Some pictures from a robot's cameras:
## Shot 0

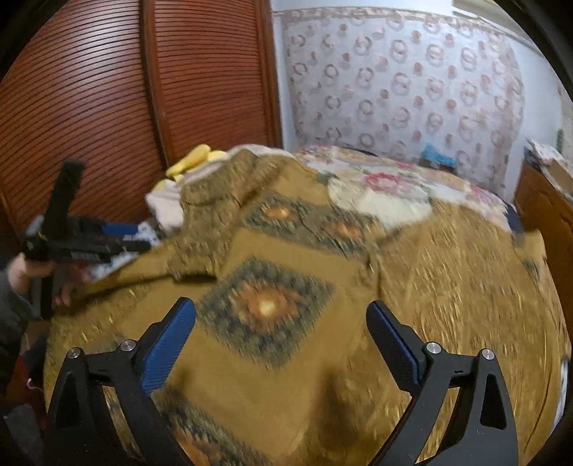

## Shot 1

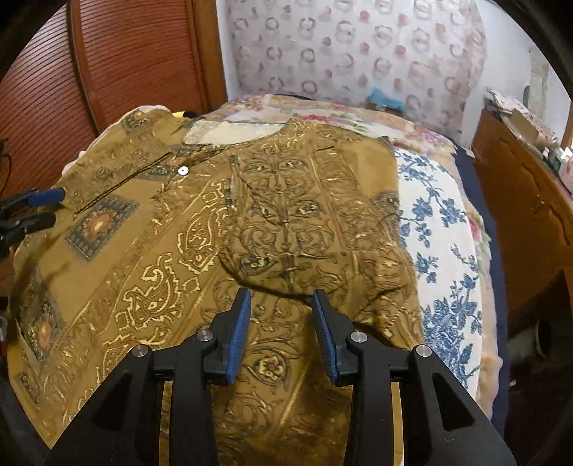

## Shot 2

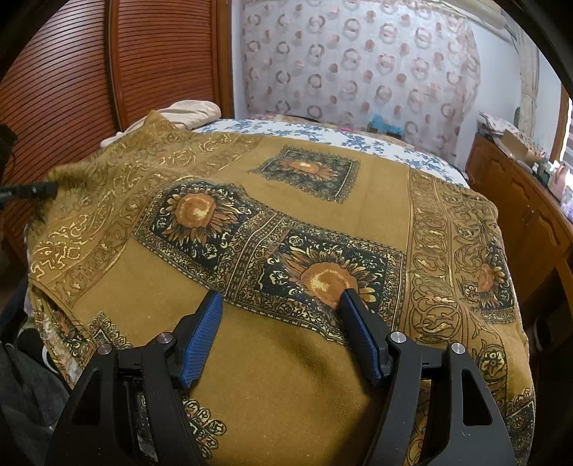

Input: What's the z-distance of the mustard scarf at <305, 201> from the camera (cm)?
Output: roughly 19.0 cm
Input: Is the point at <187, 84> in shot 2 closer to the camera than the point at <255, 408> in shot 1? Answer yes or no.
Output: no
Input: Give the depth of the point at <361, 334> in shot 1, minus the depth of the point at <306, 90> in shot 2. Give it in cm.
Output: -166.9 cm
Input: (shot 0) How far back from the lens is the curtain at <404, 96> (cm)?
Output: roughly 136.6 cm
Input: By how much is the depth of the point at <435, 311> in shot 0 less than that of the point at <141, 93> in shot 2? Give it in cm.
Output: 54.1 cm
